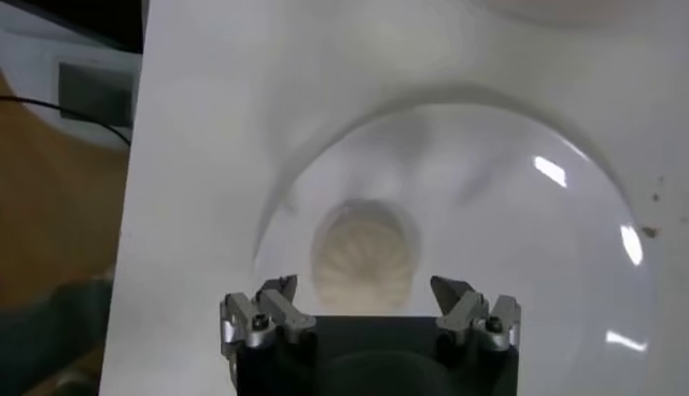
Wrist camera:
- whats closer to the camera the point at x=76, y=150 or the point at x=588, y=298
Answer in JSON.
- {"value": "point at x=588, y=298"}
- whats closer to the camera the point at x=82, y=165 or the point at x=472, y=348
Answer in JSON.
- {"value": "point at x=472, y=348"}
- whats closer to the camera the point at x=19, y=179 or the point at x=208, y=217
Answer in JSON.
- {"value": "point at x=208, y=217"}
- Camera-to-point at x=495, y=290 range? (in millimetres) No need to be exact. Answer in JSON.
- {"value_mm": 299}
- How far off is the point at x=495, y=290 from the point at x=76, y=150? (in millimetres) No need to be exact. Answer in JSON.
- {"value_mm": 1095}
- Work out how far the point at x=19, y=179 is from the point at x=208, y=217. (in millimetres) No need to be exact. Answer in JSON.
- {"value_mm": 1017}
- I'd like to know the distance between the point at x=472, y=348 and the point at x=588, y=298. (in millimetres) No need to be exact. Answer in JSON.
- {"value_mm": 215}
